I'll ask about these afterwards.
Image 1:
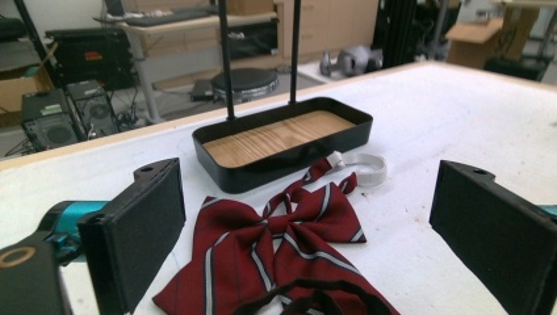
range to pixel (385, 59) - 1.50 meters
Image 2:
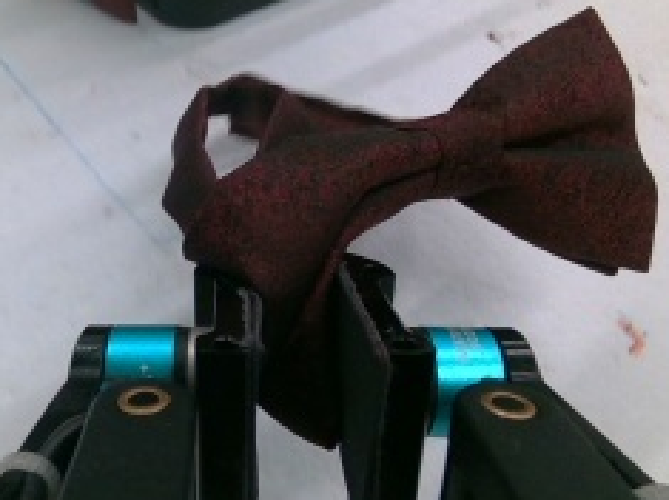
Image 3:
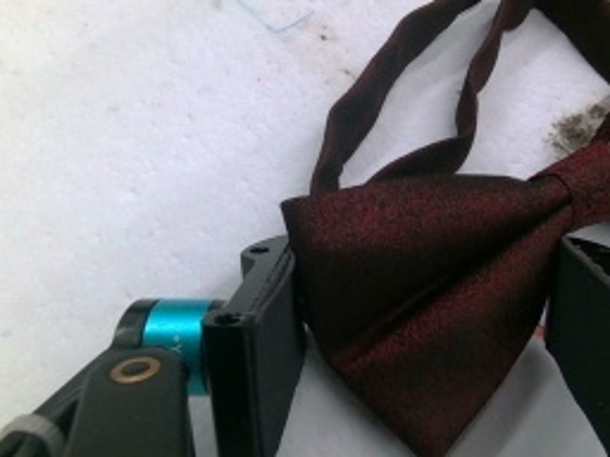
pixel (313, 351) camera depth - 0.09 meters
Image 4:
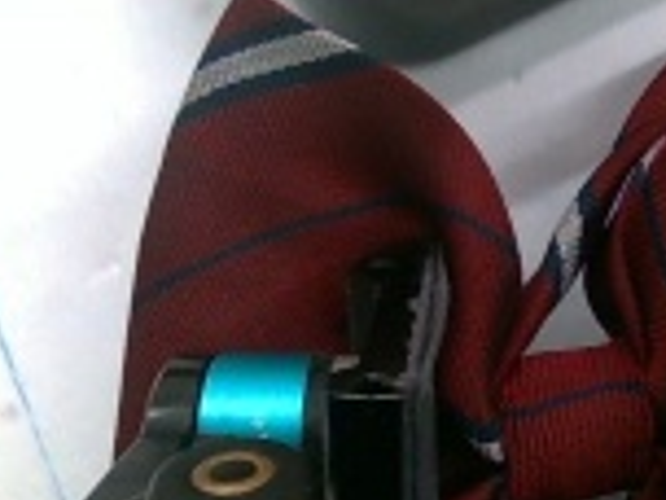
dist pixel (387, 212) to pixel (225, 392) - 0.03 meters
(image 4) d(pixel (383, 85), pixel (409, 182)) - 0.01 meters
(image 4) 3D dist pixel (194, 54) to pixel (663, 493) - 0.10 meters
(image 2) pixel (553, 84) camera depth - 0.12 meters
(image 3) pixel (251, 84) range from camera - 0.14 meters
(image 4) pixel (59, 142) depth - 0.15 meters
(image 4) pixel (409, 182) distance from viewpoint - 0.10 meters
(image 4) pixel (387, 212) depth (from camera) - 0.10 meters
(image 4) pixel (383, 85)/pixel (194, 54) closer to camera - Pixel (383, 85)
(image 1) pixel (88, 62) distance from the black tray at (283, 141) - 2.54 meters
